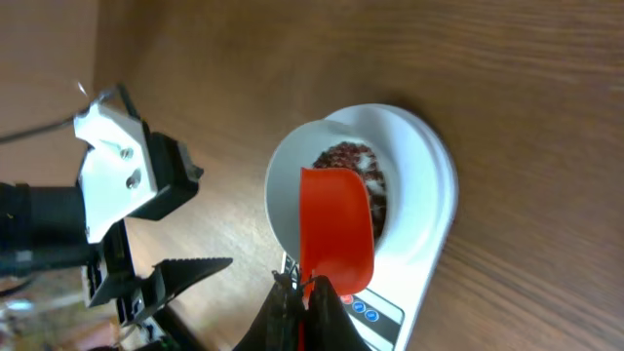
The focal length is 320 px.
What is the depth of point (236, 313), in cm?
44.9
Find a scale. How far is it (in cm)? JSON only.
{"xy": [382, 308], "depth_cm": 28.4}
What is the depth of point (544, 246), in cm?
22.4
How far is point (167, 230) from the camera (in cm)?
57.0
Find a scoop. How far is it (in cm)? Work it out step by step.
Location: (334, 208)
Edge pixels: (300, 232), (372, 230)
Size in pixels = √((372 - 300)² + (232 - 230)²) = 72 px
Actual size ≈ 3.0 cm
Distance from the camera = focal length × actual size / size in pixels = 320 × 3.0 / 72 = 13.3 cm
